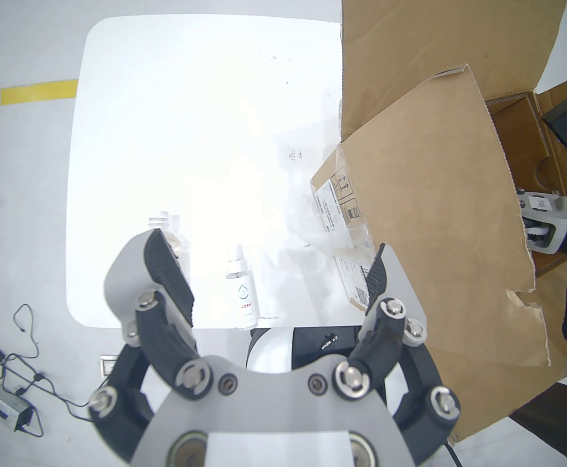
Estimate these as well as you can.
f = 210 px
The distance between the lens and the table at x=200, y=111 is 37.7 centimeters.
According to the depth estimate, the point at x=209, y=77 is 37.9 centimeters from the camera.
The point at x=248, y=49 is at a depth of 38.5 centimeters.
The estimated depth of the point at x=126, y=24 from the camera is 37.1 centimeters.
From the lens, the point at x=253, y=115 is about 38.4 centimeters away.
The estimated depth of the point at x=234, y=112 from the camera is 38.2 centimeters.
